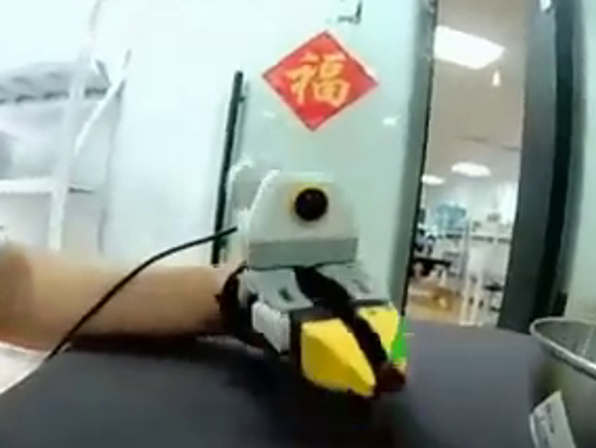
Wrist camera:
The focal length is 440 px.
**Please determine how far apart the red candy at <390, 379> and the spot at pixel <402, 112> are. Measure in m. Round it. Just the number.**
1.7

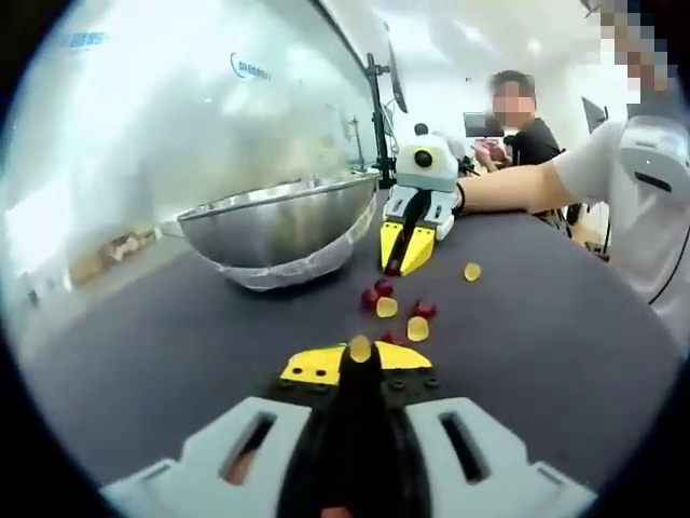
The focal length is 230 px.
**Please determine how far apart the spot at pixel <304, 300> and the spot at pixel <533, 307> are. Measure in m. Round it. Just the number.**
0.2

